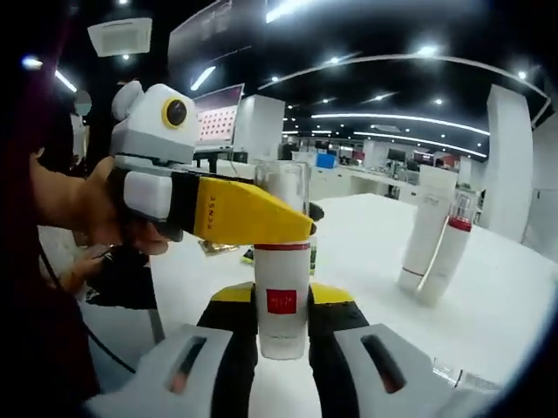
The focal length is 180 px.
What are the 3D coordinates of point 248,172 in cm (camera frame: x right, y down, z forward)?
(-39.0, -36.1, 204.0)

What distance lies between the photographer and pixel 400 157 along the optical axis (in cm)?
440.8

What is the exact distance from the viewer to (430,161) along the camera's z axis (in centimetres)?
363.9

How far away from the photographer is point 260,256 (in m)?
0.087

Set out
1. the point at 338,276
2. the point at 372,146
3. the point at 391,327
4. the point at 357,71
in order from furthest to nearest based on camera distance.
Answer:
the point at 372,146 > the point at 357,71 > the point at 338,276 > the point at 391,327

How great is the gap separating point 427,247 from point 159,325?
347mm

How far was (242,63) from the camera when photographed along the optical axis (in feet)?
9.469

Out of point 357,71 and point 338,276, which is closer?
point 338,276

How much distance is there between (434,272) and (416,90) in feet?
13.730

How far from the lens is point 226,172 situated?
1.906 m

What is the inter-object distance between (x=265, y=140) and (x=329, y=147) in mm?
1819

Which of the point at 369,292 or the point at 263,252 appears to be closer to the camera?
the point at 263,252

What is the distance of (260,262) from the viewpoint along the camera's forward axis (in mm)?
88

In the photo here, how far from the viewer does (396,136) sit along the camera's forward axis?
477.8 cm

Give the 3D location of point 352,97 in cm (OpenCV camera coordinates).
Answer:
(179.2, -275.8, 389.3)

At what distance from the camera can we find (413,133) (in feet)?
14.684

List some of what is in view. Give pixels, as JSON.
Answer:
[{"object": "red band", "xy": [284, 247]}, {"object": "white table", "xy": [523, 296]}]

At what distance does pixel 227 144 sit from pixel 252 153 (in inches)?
167.75
